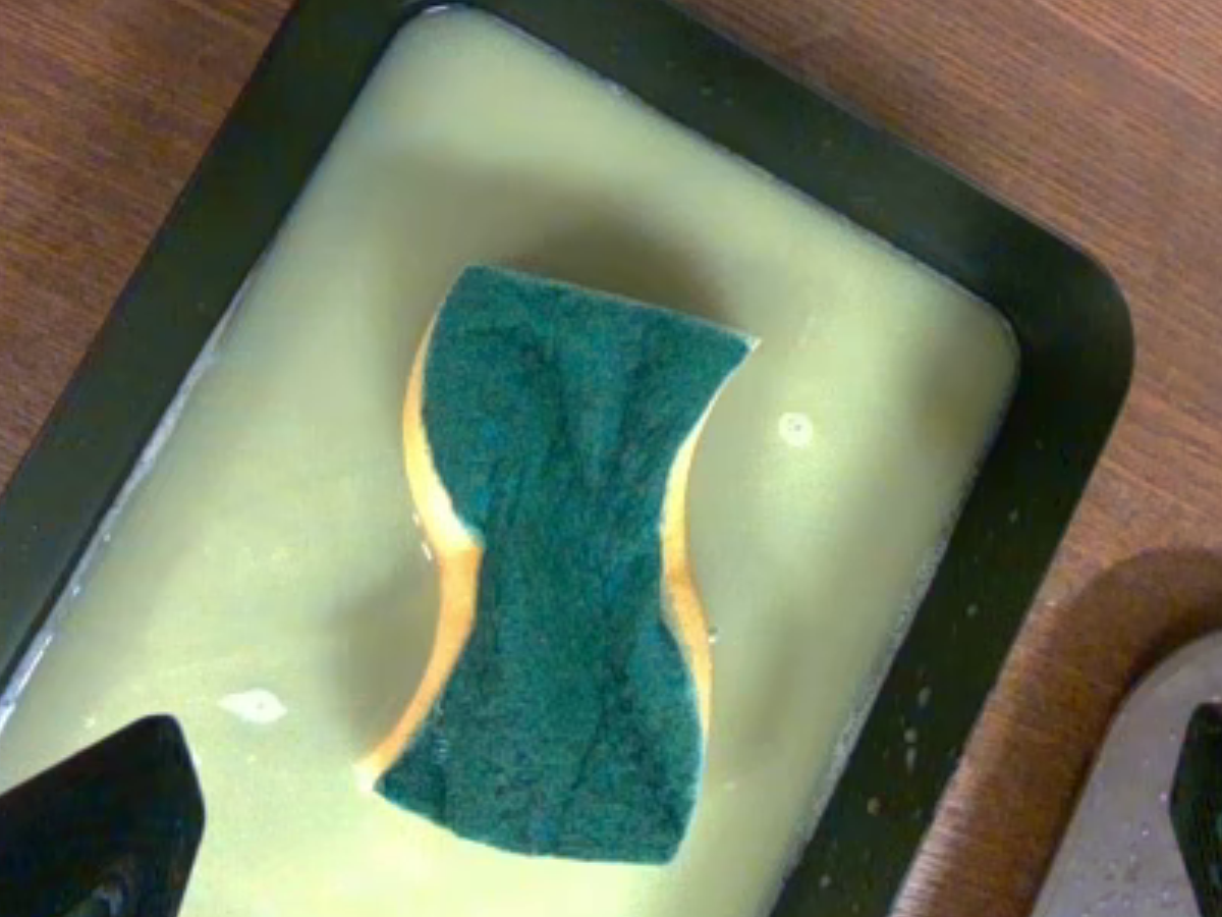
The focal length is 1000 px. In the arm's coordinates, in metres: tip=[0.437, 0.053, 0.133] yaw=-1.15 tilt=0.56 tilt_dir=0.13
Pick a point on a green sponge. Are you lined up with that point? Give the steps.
Green sponge: at (545, 747)
Going straight down, the gripper lands at: (591, 617)
Offset right in the image ~ -0.009 m
Offset up in the image ~ -0.027 m
Image right, in the arm's axes = (cos(yaw), sin(yaw)) = (cos(-1.15), sin(-1.15)) = (0.408, -0.913)
Image up, in the arm's axes = (-sin(yaw), cos(yaw)) = (0.913, 0.408)
Move = offset right * image right + offset up * image up = -0.009 * (0.408, -0.913) + (-0.027) * (0.913, 0.408) = (-0.028, -0.003) m
New position = tip + move = (0.437, 0.053) + (-0.028, -0.003) = (0.409, 0.050) m
Distance to move = sqrt((-0.028)**2 + (-0.003)**2) = 0.028 m
Lined up (within 0.02 m)? 0.028 >= 0.02, so no
